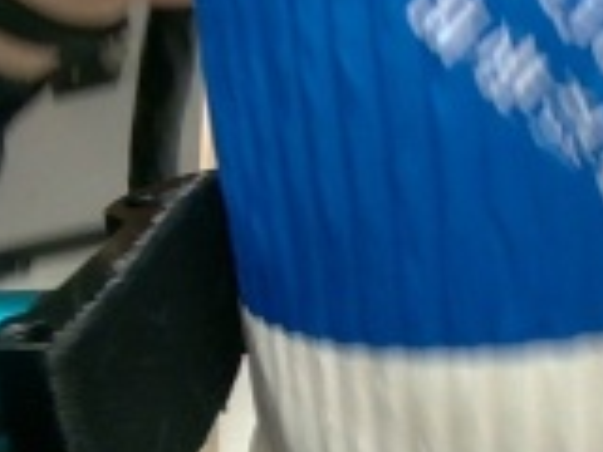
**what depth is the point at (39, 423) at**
The point at (39, 423) sits about 7.5 cm away.

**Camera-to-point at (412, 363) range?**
I'd say 8.5 cm.

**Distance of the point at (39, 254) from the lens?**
It's about 180.5 cm away.

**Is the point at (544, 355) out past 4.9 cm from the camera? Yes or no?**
Yes

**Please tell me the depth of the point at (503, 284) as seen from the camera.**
The point at (503, 284) sits about 8.0 cm away.

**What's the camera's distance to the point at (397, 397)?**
Estimated at 8.7 cm.

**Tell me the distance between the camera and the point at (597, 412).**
It's about 7.9 cm away.

